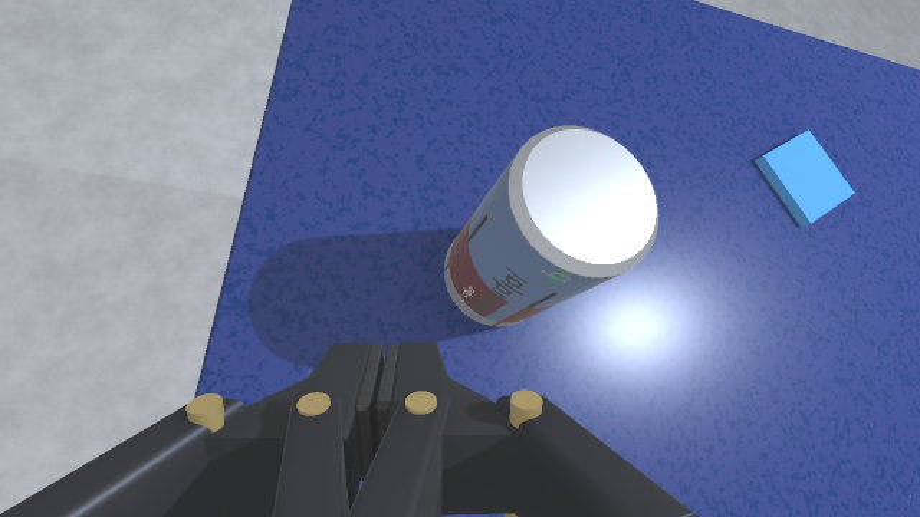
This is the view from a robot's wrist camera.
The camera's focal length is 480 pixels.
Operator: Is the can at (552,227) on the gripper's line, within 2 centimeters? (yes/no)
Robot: No
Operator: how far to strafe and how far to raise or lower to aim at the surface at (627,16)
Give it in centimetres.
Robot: Right 16.8 centimeters; up 9.8 centimeters
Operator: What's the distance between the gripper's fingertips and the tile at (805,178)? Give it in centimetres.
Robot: Around 42.3 centimeters
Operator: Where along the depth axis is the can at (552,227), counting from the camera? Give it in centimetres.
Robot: Around 17.9 centimeters
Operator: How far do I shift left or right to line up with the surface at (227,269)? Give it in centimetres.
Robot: Left 10.7 centimeters
